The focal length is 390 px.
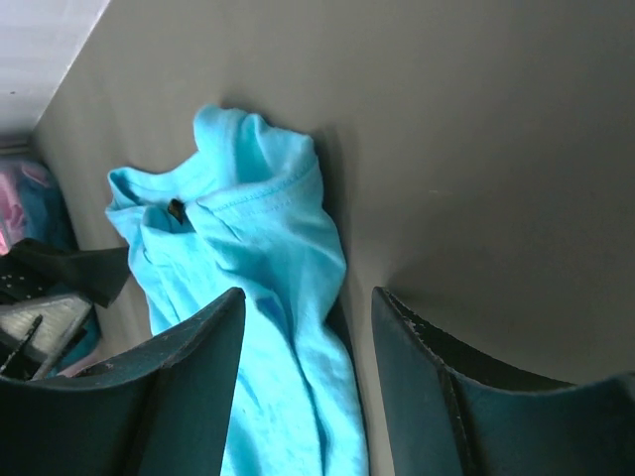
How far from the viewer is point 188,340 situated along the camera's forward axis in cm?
9.2

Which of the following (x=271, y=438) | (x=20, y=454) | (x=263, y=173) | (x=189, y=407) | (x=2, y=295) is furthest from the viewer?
(x=2, y=295)

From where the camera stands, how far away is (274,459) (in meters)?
0.229

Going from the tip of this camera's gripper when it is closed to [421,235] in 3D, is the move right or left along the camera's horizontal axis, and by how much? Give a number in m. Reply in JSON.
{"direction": "right", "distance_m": 0.039}

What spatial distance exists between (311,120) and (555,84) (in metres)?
0.088

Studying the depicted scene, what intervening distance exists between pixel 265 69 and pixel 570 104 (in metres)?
0.121

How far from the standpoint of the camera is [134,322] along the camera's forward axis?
0.442 meters

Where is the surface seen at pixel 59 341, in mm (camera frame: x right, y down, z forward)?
(-193, 75, 287)

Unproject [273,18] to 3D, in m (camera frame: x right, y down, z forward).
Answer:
(-0.018, -0.091, 0.157)

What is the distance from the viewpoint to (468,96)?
110 mm

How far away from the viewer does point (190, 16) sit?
0.654ft

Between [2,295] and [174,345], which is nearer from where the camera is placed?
[174,345]

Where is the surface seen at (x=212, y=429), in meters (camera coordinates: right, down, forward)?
(-0.027, 0.049, 0.101)

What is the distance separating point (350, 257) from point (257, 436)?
147mm

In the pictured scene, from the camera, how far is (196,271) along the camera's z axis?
24.5 cm

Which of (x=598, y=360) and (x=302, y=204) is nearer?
(x=598, y=360)

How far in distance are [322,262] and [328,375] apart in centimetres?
5.3

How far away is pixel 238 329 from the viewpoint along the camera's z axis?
13.3 cm

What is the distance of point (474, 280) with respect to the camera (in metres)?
0.124

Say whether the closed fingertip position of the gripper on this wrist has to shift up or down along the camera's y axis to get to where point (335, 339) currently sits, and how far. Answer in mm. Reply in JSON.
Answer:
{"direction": "down", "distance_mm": 22}

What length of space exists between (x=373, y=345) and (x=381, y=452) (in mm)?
56

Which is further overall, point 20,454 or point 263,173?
point 263,173

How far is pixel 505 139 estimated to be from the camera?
0.106 metres

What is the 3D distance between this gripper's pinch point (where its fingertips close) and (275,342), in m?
0.040

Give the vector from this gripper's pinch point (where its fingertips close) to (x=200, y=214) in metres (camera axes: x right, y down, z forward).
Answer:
(-0.046, -0.032, 0.017)

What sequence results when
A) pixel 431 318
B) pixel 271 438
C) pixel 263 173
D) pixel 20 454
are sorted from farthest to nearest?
pixel 271 438 > pixel 263 173 > pixel 431 318 > pixel 20 454

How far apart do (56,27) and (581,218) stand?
359 mm
